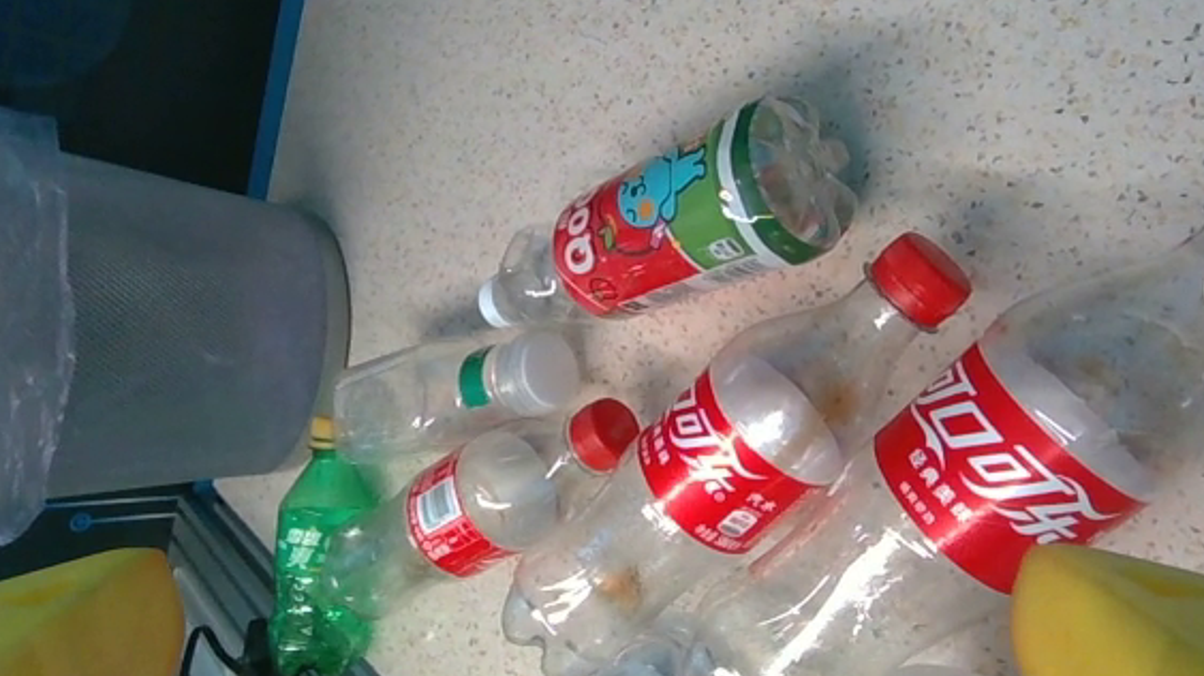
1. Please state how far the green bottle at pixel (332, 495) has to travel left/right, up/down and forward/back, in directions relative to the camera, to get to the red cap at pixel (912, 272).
10.3 inches right, 5.4 inches up, 10.2 inches back
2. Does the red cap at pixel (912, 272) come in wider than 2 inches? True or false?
False
